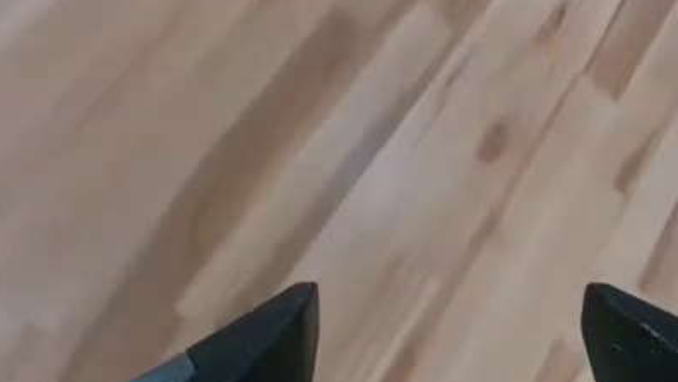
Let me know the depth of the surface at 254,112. 14.9 inches
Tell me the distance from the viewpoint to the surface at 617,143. 16.9 inches
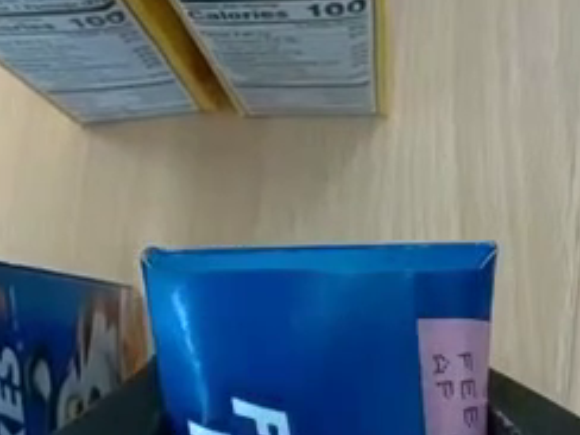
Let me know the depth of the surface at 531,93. 8.5 inches
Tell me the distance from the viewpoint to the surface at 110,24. 6.1 inches
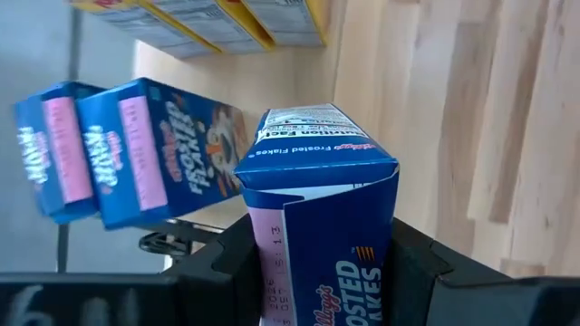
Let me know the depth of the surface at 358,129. 3.5 inches
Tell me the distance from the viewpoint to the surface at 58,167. 5.9 inches
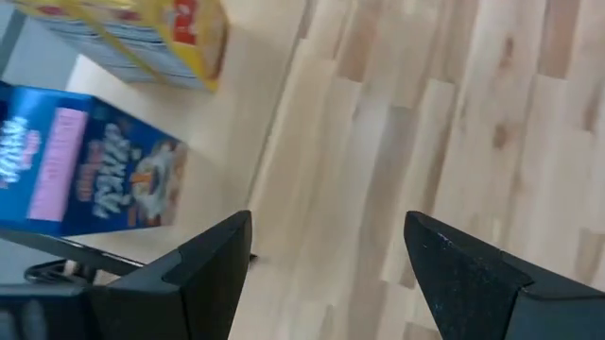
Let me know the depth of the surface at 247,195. 10.4 inches
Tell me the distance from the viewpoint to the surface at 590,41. 16.4 inches
